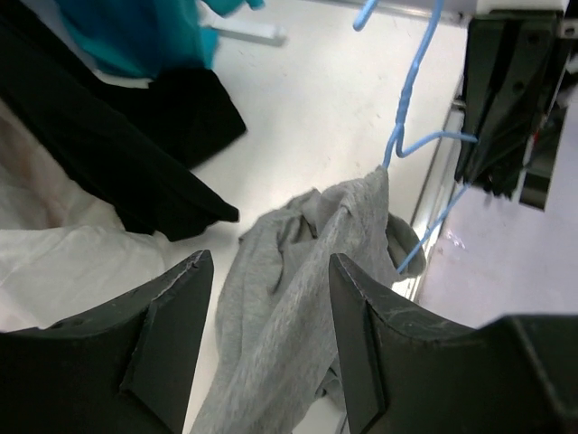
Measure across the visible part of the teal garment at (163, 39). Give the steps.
Actual size ≈ 26.4 cm
Endpoints: (74, 39), (217, 39)
Apparent size = 217 - 74 = 143 px
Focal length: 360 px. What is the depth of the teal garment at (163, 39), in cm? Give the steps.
Depth = focal length * actual size / apparent size = 360 * 26.4 / 143 = 66.5 cm
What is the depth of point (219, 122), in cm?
61.8
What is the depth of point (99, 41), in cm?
66.2
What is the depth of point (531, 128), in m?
0.304
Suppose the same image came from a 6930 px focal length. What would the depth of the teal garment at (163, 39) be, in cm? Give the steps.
Depth = focal length * actual size / apparent size = 6930 * 26.4 / 143 = 1279.4 cm
